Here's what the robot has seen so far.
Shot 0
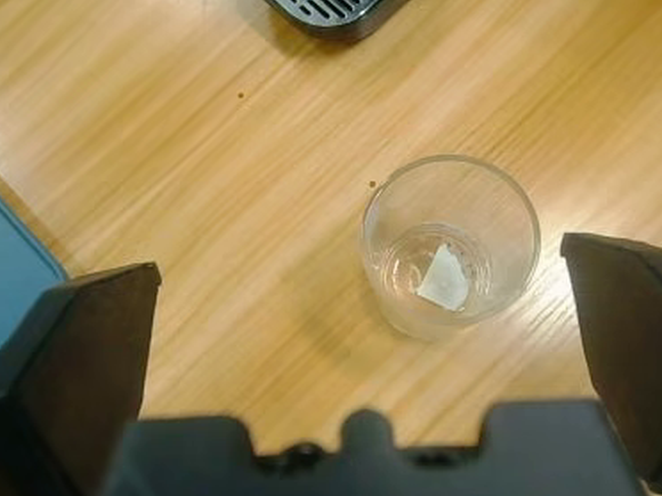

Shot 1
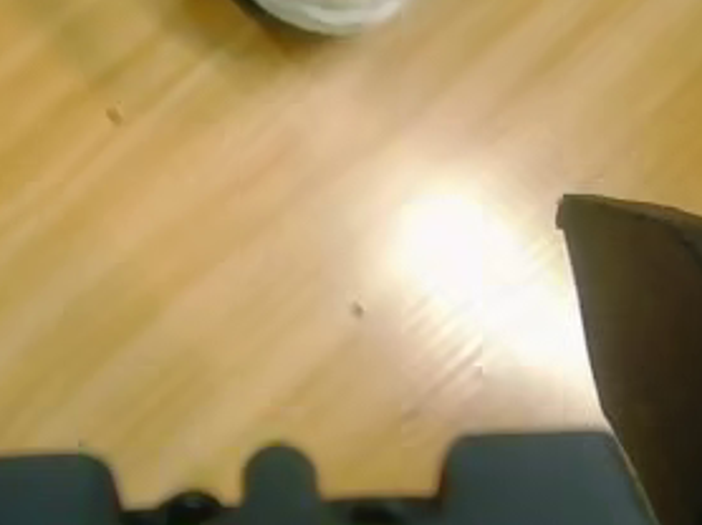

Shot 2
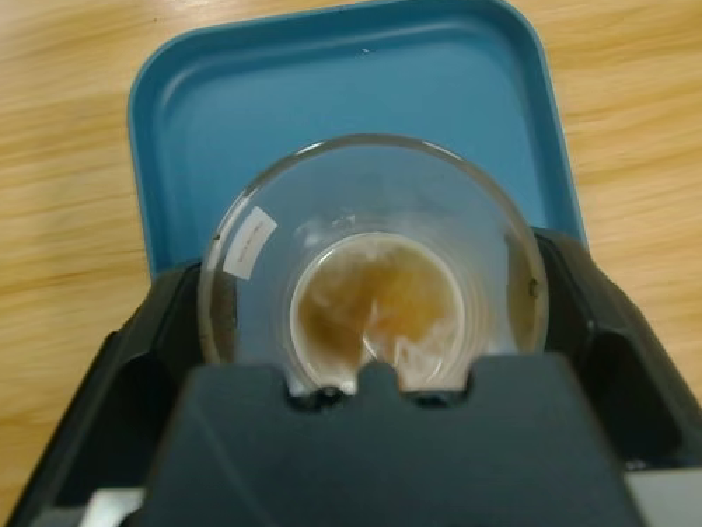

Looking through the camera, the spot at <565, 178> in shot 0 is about 30.3 cm away.
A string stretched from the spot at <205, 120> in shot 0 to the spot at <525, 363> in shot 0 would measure 23.6 cm.
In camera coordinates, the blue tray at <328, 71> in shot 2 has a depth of 18.7 cm.
